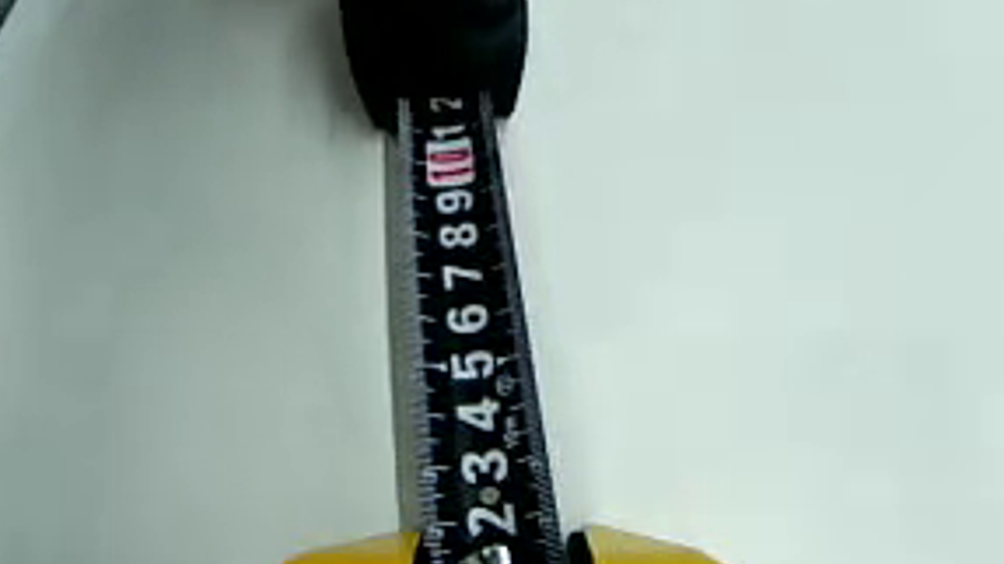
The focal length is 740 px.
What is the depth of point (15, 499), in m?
0.126
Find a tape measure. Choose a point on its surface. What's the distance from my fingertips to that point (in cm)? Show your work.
Where the fingertips would meet: at (501, 525), depth ~ 12.5 cm
Tape measure: at (495, 544), depth ~ 11.1 cm
Ahead = object depth - fingertip depth = 11.1 - 12.5 = -1.4 cm
Right of the fingertips ~ -0.1 cm
Down from the fingertips ~ -0.4 cm
Distance = sqrt(ahead**2 + right**2 + down**2) = sqrt((-1.4)**2 + (-0.1)**2 + (-0.4)**2) = 1.5 cm
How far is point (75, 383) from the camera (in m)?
0.144
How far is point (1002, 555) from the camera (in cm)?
11.1
